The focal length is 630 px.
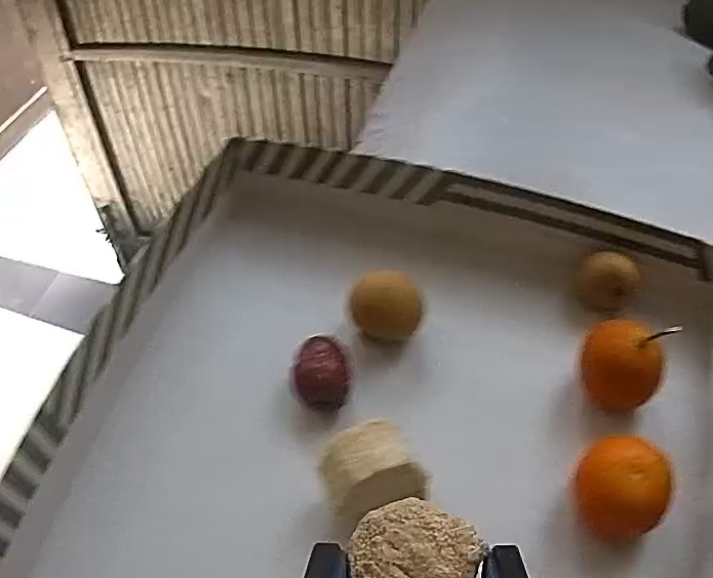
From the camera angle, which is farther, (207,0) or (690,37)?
(207,0)

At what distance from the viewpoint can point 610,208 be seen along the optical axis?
29.3 centimetres

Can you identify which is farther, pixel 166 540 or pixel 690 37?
pixel 690 37

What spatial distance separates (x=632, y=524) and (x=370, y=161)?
173 millimetres

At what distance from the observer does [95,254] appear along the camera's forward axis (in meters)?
1.43

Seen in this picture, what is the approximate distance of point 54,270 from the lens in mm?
1411

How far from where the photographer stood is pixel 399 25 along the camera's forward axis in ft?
2.39

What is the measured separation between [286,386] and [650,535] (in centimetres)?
14.0

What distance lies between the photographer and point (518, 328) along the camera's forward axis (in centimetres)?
24.2

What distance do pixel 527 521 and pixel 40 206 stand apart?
169.5cm

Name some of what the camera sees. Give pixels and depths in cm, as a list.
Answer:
- dark red fruit (320, 371): 21.4 cm

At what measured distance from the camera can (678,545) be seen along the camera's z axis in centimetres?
18.1

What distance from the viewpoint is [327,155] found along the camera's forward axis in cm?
26.7

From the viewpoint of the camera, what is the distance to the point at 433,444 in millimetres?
212

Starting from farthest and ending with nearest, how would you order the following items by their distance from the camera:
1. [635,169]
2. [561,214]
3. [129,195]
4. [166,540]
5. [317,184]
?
[129,195], [635,169], [317,184], [561,214], [166,540]

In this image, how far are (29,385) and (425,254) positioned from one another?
1.20m

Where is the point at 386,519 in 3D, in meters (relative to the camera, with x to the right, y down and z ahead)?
(0.005, 0.044, 0.115)

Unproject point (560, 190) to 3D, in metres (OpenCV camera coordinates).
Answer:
(0.099, -0.052, 0.301)
